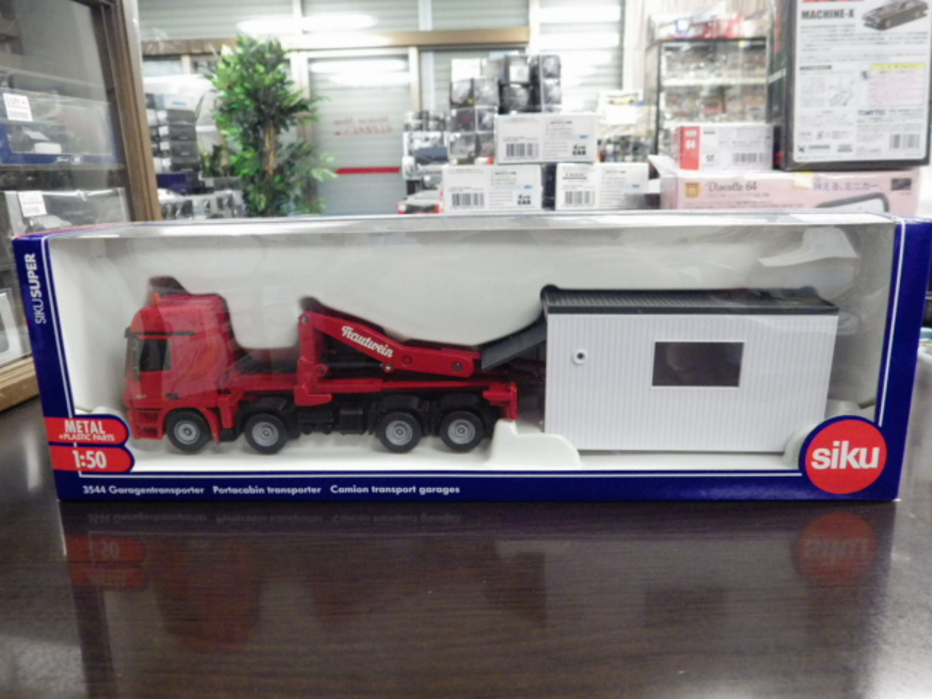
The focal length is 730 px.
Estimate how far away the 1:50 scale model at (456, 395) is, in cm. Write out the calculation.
Edge pixels: (124, 364), (829, 381)
True size ≈ 35.2 cm
Size in pixels = √((829 − 124)² + (381 − 364)²) = 705 px
Distance from the camera = focal length × true size ÷ size in pixels = 730 × 35.2 ÷ 705 = 36.4 cm
